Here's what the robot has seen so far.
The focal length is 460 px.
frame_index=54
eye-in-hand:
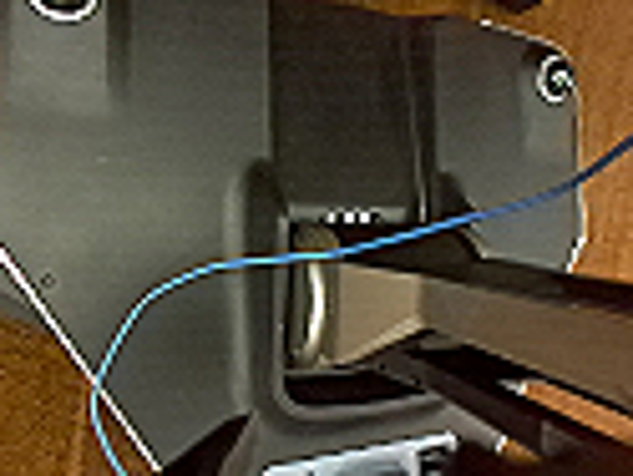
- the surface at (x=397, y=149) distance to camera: 51.5 cm.
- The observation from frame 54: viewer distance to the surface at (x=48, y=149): 35.9 cm.
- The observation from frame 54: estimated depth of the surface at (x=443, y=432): 47.7 cm.
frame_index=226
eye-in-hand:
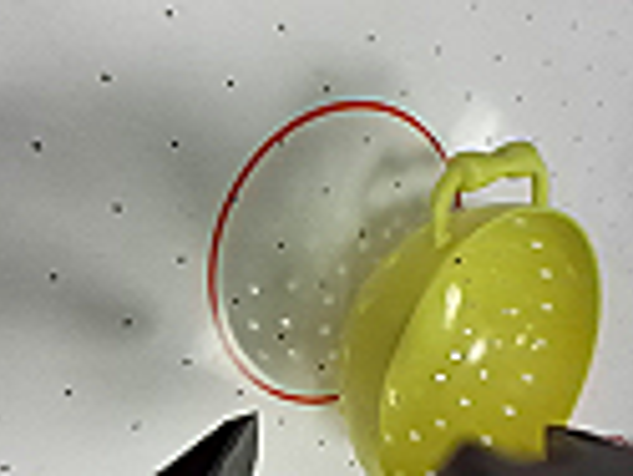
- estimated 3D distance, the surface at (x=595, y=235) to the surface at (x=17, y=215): 30.6 cm.
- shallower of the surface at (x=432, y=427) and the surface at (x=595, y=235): The surface at (x=432, y=427).
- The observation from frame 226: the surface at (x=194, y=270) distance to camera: 15.2 cm.
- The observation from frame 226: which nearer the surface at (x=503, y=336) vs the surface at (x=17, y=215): The surface at (x=17, y=215).
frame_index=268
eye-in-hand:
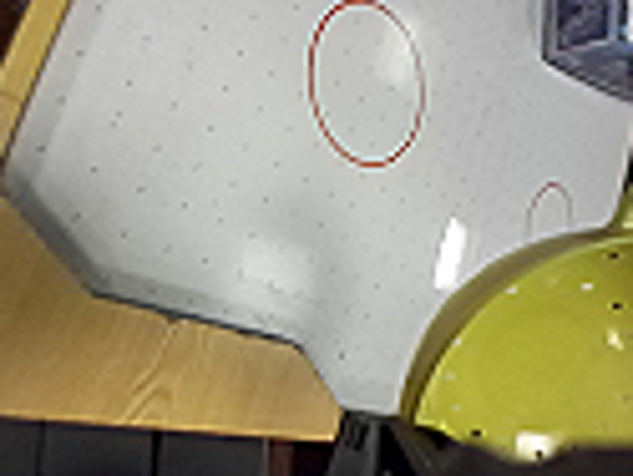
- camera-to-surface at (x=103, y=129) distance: 23.3 cm.
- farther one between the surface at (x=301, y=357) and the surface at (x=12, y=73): The surface at (x=301, y=357).
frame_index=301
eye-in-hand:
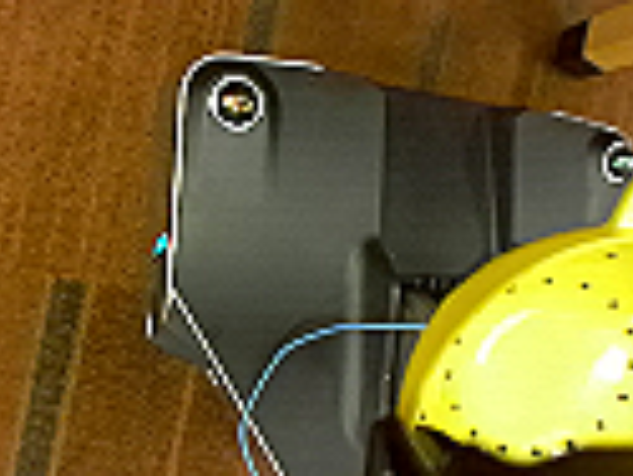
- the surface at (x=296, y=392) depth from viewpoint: 47.1 cm.
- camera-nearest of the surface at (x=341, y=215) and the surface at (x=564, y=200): The surface at (x=341, y=215).
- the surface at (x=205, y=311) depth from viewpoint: 45.3 cm.
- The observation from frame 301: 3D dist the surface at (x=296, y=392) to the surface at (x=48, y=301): 44.0 cm.
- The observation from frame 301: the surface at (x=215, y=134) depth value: 46.4 cm.
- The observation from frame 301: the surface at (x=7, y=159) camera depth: 65.6 cm.
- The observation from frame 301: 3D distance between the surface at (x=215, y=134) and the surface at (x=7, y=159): 38.9 cm.
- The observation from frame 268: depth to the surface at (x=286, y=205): 30.8 cm.
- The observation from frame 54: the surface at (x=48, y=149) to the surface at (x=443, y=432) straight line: 45.1 cm.
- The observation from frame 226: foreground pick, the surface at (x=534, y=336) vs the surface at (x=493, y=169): The surface at (x=493, y=169).
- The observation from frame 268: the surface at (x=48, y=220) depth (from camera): 22.1 cm.
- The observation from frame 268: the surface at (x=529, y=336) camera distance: 18.2 cm.
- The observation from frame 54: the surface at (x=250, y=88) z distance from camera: 42.0 cm.
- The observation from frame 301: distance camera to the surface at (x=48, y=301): 68.6 cm.
